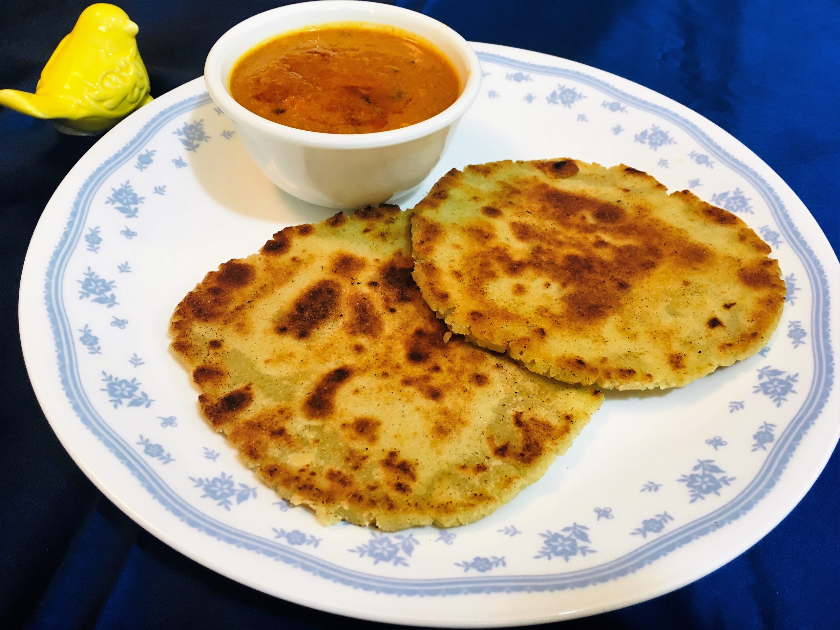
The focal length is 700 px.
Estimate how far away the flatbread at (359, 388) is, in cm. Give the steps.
Edges: (228, 260), (495, 510)
Physical size ≈ 11.1 cm
Apparent size = √((495 − 228)² + (510 − 260)²) = 366 px
Depth = focal length × physical size ÷ apparent size = 700 × 11.1 ÷ 366 = 21.2 cm
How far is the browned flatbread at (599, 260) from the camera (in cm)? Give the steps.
Edges: (412, 251), (785, 298)
Physical size ≈ 12.5 cm
Apparent size = √((785 − 412)² + (298 − 251)²) = 376 px
Depth = focal length × physical size ÷ apparent size = 700 × 12.5 ÷ 376 = 23.3 cm
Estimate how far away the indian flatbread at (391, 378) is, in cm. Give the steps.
Edges: (225, 261), (492, 511)
Physical size ≈ 11.1 cm
Apparent size = √((492 − 225)² + (511 − 261)²) = 366 px
Depth = focal length × physical size ÷ apparent size = 700 × 11.1 ÷ 366 = 21.2 cm
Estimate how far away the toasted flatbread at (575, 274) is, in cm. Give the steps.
Edges: (413, 250), (785, 300)
Physical size ≈ 12.4 cm
Apparent size = √((785 − 413)² + (300 − 250)²) = 375 px
Depth = focal length × physical size ÷ apparent size = 700 × 12.4 ÷ 375 = 23.1 cm
